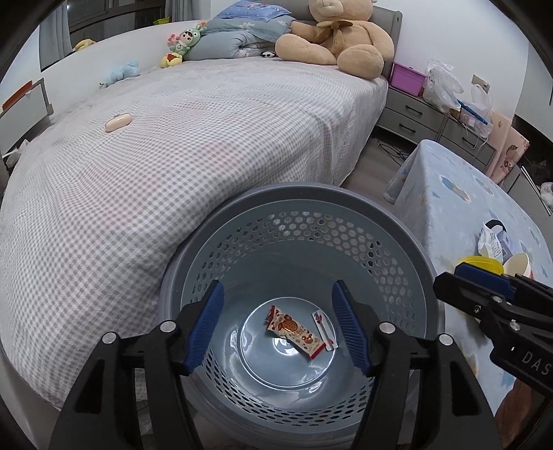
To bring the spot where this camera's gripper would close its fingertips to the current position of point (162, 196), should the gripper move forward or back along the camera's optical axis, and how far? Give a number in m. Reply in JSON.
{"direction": "forward", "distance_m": 0.027}

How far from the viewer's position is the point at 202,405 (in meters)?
0.11

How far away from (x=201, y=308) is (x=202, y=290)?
0.459ft

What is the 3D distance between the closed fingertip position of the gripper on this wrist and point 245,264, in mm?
164

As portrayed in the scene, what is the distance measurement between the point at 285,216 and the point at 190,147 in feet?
0.46

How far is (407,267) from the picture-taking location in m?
0.21

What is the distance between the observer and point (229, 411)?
0.11 meters

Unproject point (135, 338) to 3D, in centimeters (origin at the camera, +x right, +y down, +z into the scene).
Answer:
(-5.9, 4.2, 6.6)

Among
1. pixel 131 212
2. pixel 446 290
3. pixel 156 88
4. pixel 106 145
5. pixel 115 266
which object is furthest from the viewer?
pixel 156 88

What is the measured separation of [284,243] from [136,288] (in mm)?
207

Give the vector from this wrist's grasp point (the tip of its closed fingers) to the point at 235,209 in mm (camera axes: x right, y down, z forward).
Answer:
(-45, -63, 90)

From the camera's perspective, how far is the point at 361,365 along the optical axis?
65 mm

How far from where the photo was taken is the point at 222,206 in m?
0.21

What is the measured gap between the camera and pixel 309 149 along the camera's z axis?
312mm

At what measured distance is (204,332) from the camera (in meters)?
0.08

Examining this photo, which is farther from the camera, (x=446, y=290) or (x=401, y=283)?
(x=401, y=283)

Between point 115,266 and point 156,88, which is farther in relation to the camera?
point 156,88

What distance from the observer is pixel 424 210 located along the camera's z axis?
0.28 m

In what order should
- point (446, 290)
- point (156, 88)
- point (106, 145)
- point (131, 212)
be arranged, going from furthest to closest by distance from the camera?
point (156, 88)
point (106, 145)
point (131, 212)
point (446, 290)

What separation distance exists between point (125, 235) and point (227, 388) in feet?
0.54

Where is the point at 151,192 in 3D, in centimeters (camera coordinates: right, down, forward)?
(-10.7, -3.7, 15.5)

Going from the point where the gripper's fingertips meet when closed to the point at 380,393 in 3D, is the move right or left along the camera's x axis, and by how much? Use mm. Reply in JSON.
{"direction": "right", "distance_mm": 30}

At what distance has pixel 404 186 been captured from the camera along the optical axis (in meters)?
0.49

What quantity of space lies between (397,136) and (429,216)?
1.45m

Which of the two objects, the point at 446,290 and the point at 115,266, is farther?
the point at 115,266

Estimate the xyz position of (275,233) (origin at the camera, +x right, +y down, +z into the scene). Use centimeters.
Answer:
(-0.3, -0.4, 28.3)

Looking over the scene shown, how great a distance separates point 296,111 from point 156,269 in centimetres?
29.0
